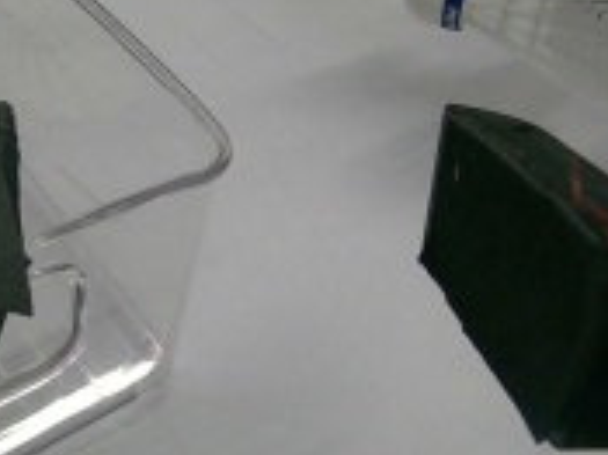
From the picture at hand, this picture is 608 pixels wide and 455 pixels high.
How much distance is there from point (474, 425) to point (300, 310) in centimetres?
5.6

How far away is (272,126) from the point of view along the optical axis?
0.932 ft

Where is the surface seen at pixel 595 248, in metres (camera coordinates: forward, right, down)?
(0.081, 0.029, 0.002)

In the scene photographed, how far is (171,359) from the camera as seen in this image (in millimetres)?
190

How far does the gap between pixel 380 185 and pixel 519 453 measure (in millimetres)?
102

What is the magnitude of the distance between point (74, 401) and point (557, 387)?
119mm

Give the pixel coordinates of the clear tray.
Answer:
(147,164)

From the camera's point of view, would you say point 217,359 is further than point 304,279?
No

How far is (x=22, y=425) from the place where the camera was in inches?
6.62

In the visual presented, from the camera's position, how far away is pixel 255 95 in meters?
0.30

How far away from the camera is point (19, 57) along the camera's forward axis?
8.24 inches

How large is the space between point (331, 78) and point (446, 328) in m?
0.13

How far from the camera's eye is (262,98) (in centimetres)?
29.4

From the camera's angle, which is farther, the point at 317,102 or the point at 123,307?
the point at 317,102

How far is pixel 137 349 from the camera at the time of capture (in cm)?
17.2

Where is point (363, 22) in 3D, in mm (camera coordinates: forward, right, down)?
(356, 26, -95)

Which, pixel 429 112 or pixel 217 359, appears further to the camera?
pixel 429 112

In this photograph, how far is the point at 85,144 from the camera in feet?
0.64
